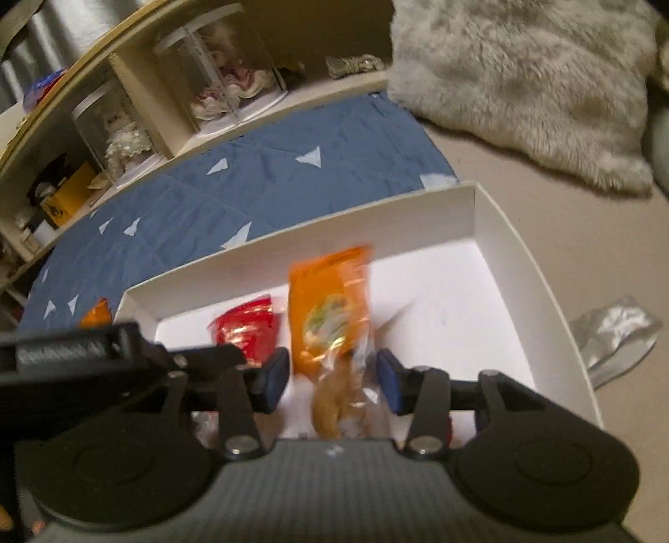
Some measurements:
> Where in the image do you see a red pack, and how far from the camera (in millimeters)? Answer "skip" if you can't see it.
(247,330), 210mm
> Find the depth of the orange snack pack at (330,309). I need it in millimeters. Answer in a sentence. Answer "skip" if you can't see it.
The orange snack pack at (330,309) lies at roughly 141mm from the camera.
> Which is closest to the camera between the spot at (435,208) and the wooden shelf at (138,84)? Answer in a sentence. Answer "skip" if you can't see it.
Of the spot at (435,208) and the wooden shelf at (138,84), the shallower in depth is the spot at (435,208).
